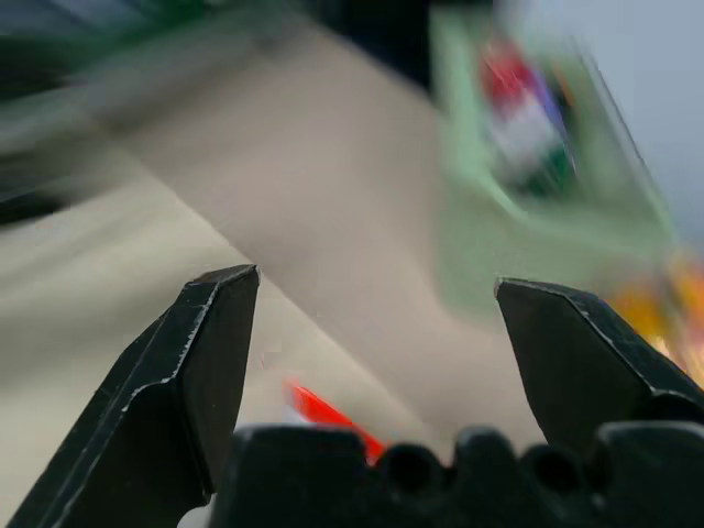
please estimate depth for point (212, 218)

39.0 cm.

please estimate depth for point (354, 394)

31.4 cm.

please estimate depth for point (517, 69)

37.8 cm.

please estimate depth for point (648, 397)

5.9 cm.

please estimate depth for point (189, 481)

6.5 cm.

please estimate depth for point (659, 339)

37.4 cm.

